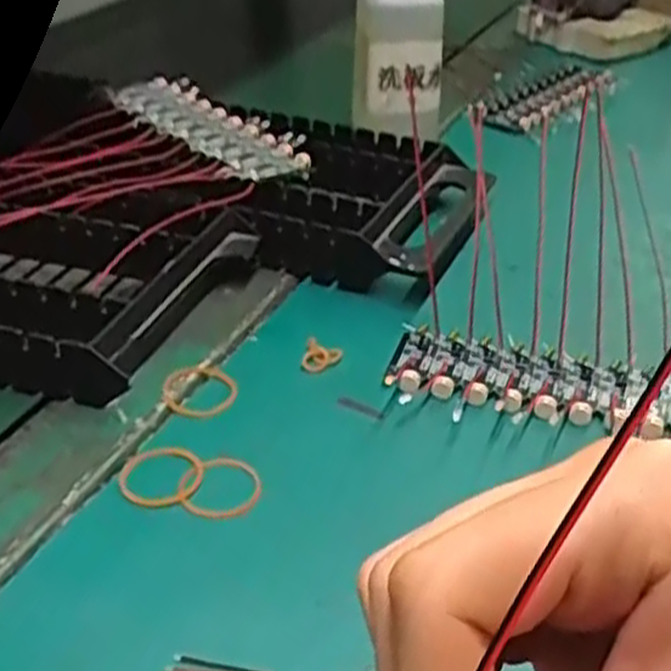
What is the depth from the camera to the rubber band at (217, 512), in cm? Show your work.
Opposite edges: (181, 501), (258, 500)
True size parallel to the image plane ≈ 3.0 cm
Apparent size = √((258 - 181)² + (501 - 500)²) = 77 px
Focal length ≈ 890 px
Depth = focal length × true size / apparent size = 890 × 3.0 / 77 = 34.7 cm
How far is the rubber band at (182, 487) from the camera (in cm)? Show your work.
Opposite edges: (117, 478), (203, 477)
True size parallel to the image plane ≈ 3.4 cm
Apparent size = √((203 - 117)² + (478 - 477)²) = 86 px
Depth = focal length × true size / apparent size = 890 × 3.4 / 86 = 35.2 cm
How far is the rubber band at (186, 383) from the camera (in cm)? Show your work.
Opposite edges: (162, 391), (238, 391)
True size parallel to the image plane ≈ 3.4 cm
Apparent size = 238 - 162 = 76 px
Depth = focal length × true size / apparent size = 890 × 3.4 / 76 = 39.8 cm
